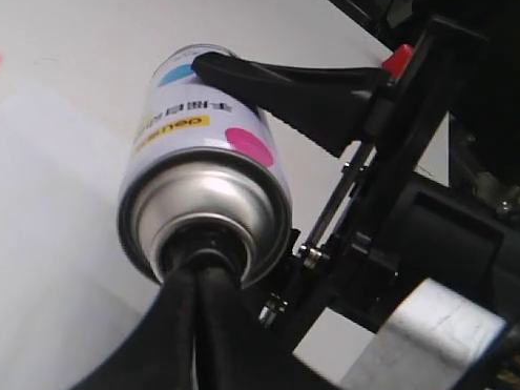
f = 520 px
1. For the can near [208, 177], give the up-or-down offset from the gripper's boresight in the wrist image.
up 2.5 centimetres
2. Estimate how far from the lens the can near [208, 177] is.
14.4 centimetres
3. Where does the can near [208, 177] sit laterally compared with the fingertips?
right 0.3 centimetres
